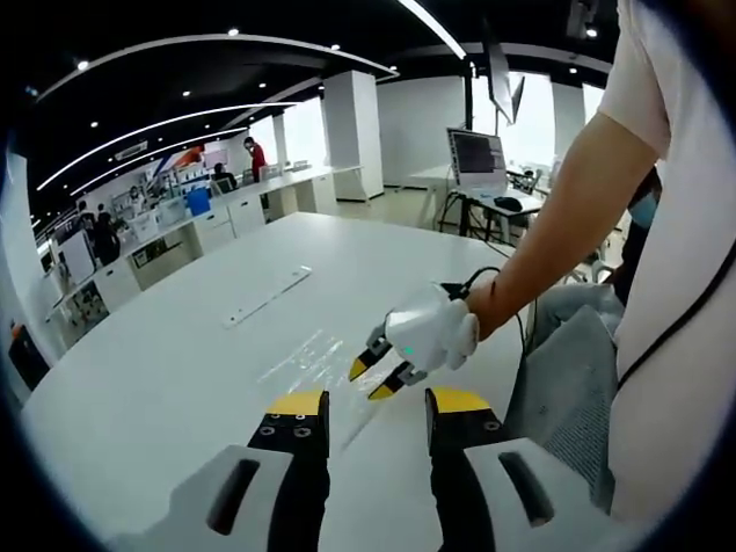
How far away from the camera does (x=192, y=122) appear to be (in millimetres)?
3918

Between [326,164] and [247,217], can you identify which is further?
[326,164]

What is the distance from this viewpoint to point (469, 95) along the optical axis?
73.1cm

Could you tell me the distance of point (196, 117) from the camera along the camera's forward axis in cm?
379.4

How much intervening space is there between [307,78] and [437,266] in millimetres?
4938

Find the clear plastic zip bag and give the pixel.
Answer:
(308, 354)

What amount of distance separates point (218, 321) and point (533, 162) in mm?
4475

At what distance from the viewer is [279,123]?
16.297 feet

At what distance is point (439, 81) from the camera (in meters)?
3.288

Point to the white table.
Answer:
(150, 382)

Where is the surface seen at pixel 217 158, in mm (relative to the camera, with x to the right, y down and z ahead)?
(-3367, -2600, 4238)

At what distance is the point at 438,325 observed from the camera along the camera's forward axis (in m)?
0.199

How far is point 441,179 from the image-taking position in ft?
6.853

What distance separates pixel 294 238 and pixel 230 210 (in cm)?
167.9

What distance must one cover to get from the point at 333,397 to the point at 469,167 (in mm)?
879

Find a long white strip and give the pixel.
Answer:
[268,296]

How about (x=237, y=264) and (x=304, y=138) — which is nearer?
(x=237, y=264)

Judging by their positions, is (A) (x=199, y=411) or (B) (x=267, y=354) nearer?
(A) (x=199, y=411)

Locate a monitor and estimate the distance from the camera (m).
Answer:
(476, 155), 0.817 m

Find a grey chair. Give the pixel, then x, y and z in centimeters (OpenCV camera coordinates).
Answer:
(568, 382), at (26.3, 14.1, 21.9)

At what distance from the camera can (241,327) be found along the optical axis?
0.507 meters

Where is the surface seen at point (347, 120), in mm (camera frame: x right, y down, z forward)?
(-375, -2677, 3599)
